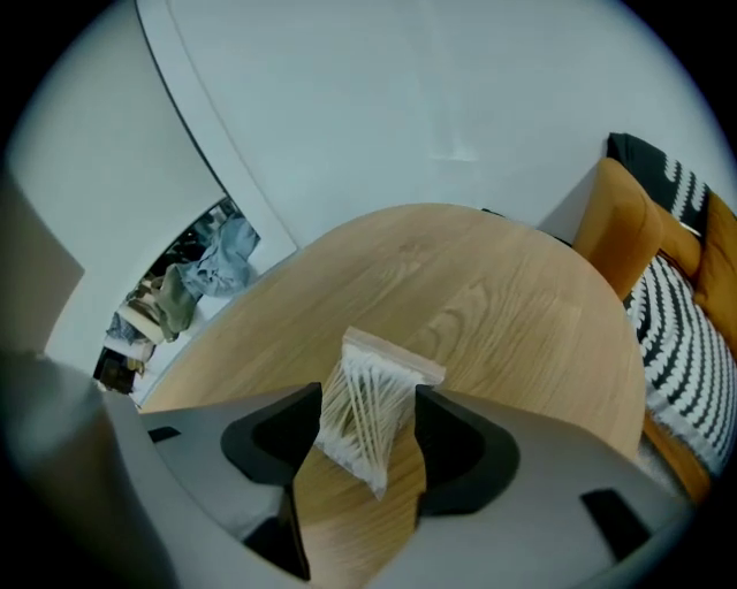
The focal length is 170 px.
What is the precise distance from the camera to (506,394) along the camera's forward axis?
0.317ft

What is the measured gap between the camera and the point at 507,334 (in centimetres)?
12.2

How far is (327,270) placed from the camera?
0.247m

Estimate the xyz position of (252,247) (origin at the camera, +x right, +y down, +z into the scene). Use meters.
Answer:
(-0.479, -0.208, 0.626)

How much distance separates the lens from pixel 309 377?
0.491 feet

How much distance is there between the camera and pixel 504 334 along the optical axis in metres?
0.123

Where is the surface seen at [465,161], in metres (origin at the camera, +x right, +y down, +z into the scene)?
(0.528, -0.753, 0.743)

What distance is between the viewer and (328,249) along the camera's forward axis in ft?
0.947

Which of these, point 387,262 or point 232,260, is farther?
point 232,260

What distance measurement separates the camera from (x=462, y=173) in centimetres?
79.4

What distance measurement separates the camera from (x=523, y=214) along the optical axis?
718 millimetres

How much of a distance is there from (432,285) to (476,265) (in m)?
0.059

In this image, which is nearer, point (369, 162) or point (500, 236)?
point (500, 236)

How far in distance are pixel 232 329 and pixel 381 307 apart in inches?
9.73

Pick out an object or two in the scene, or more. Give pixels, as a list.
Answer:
- bag (366, 420)

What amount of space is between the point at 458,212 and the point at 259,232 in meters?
0.666

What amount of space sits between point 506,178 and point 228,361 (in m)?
1.249

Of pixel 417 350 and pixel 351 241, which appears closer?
pixel 417 350
